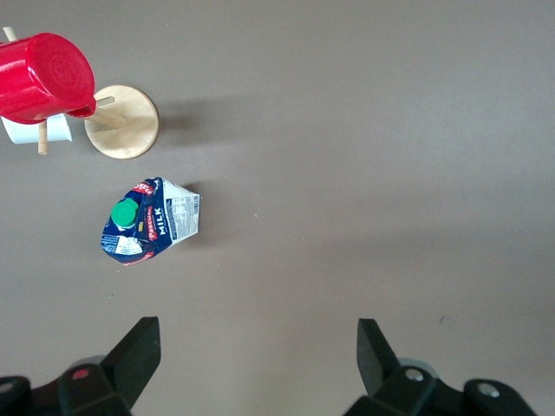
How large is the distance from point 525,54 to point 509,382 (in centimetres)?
61.4

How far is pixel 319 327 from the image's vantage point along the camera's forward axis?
25.01 inches

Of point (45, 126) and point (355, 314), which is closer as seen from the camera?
point (45, 126)

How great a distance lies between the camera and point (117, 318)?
0.630 meters

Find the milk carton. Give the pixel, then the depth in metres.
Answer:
[149, 221], 0.453 metres

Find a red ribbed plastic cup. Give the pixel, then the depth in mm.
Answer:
(43, 77), 286 mm

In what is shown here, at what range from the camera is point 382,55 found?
1.887ft

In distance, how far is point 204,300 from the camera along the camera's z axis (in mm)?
627

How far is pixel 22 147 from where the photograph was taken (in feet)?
1.934

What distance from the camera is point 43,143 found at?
0.365m

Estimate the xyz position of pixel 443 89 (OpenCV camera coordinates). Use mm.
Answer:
(286, -214, 583)

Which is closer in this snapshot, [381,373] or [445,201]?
[381,373]

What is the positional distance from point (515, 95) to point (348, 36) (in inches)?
12.32

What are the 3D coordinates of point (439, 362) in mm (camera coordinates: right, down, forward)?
(309, 293, 647)

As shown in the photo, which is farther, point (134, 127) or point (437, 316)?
point (437, 316)

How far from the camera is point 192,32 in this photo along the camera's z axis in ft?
1.863

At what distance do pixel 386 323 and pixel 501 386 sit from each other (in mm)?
579

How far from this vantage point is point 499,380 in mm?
653

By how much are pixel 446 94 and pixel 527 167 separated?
202mm
